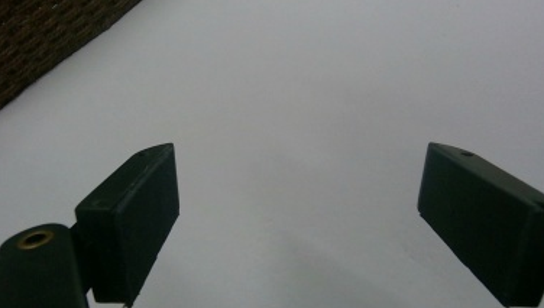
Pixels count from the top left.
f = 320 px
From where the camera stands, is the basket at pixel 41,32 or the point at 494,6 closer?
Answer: the point at 494,6
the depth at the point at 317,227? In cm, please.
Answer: 19.1 cm
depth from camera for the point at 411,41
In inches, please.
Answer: 9.9 in
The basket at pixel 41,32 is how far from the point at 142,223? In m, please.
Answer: 0.349 m
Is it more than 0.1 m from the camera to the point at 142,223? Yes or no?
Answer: no
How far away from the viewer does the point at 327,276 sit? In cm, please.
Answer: 17.6 cm
